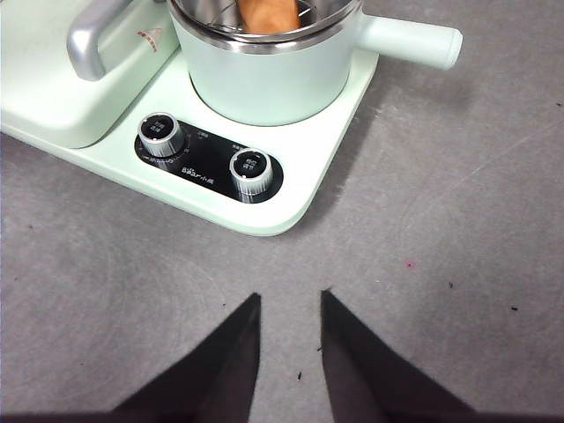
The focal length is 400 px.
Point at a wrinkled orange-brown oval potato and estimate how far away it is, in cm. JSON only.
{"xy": [265, 17], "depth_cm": 31.1}
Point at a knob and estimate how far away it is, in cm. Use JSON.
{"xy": [159, 131], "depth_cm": 32.5}
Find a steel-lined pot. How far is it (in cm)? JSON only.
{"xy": [273, 79], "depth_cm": 30.7}
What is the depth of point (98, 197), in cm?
38.4
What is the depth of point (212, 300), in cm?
33.6
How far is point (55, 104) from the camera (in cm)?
32.1
